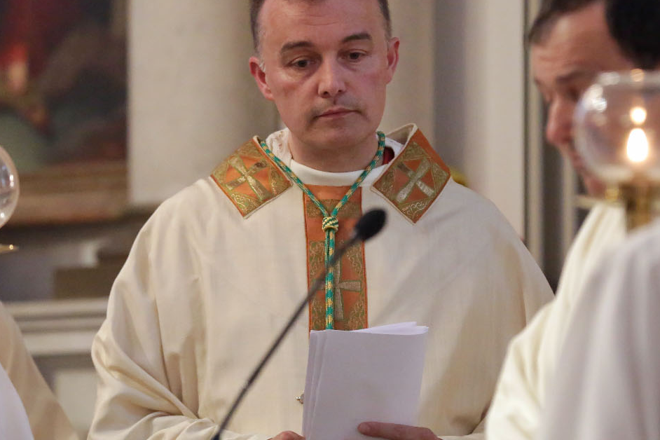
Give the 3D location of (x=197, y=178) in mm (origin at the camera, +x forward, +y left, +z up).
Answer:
(12035, 490, 154)

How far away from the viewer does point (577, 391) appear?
137 inches

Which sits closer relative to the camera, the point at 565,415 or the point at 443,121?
the point at 565,415

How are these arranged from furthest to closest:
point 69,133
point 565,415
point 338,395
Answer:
point 69,133 → point 338,395 → point 565,415

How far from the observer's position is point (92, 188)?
1282 cm

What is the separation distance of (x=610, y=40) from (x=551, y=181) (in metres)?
6.58

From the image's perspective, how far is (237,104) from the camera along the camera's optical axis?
12.0 metres

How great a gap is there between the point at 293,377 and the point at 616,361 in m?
3.90

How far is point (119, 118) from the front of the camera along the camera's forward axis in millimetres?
12969

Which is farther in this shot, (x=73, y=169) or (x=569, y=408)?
(x=73, y=169)

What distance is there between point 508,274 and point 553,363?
10.2 ft

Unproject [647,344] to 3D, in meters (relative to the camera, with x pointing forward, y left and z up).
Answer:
(3.41, -0.33, -0.13)

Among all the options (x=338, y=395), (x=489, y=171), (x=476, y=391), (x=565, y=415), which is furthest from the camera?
(x=489, y=171)

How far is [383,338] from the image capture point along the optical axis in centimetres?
601

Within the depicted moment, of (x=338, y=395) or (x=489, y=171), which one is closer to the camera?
(x=338, y=395)

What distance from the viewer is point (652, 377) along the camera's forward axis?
3408mm

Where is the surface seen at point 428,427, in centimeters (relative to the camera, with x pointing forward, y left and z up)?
(702, -21, -45)

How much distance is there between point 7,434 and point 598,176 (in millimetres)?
3204

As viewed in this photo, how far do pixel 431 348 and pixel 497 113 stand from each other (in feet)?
12.7

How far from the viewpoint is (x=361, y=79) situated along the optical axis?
7.23m

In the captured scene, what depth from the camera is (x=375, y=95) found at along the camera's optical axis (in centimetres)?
733

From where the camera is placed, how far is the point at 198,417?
7.31m

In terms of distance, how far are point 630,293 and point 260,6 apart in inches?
162
